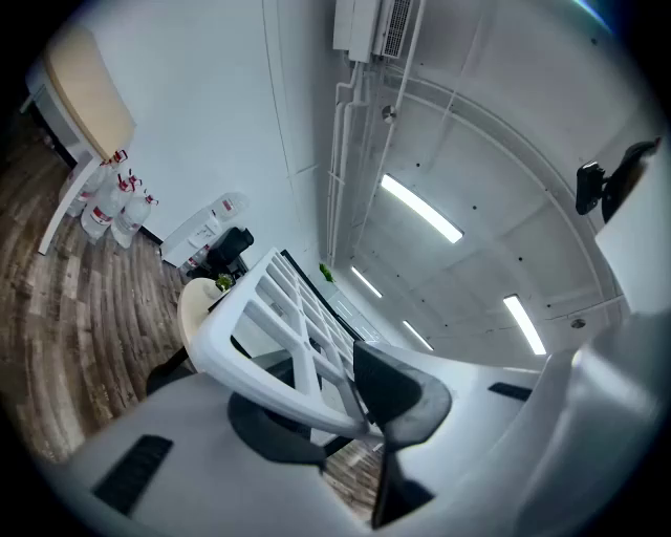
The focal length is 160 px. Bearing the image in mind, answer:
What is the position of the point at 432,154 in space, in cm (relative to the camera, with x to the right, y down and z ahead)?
(141.1, -164.2, 179.5)

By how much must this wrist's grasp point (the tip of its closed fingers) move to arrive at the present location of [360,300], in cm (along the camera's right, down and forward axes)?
(85.2, 109.3, 526.7)

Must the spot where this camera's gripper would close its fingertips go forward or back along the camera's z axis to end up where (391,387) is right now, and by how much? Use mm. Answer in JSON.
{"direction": "back", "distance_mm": 45}

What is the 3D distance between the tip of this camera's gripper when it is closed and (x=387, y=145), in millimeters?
2288

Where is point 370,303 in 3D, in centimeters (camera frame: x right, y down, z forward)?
(123.6, 126.8, 538.8)

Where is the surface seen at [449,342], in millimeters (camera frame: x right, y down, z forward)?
(3537, 2333, 4022)

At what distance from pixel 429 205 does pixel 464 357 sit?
16.346 feet

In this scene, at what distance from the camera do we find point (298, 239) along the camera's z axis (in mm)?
3790

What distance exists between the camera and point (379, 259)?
4656 mm

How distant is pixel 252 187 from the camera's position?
2.032 metres

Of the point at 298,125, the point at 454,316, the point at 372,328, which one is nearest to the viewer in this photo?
the point at 298,125

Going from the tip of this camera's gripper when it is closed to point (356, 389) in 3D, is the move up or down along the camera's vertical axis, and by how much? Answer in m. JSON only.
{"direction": "down", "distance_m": 0.027}

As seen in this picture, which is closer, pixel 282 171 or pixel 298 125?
pixel 298 125

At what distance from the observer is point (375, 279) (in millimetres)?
5336

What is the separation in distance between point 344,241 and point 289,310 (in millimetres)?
4698

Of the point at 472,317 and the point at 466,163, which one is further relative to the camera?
the point at 472,317

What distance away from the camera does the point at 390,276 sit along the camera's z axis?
4.738 meters

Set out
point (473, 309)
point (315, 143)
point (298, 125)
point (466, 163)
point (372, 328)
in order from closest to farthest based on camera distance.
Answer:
1. point (466, 163)
2. point (298, 125)
3. point (315, 143)
4. point (473, 309)
5. point (372, 328)

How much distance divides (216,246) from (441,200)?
144.24 inches

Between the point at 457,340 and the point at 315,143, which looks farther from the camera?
the point at 457,340

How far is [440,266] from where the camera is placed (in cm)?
301.3

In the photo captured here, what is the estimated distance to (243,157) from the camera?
1.623m

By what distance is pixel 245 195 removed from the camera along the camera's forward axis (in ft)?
6.288

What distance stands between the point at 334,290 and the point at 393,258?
2298 mm

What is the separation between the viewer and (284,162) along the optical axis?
2.086 meters

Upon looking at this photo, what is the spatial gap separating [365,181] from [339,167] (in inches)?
34.98

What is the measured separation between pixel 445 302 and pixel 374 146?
383.1 cm
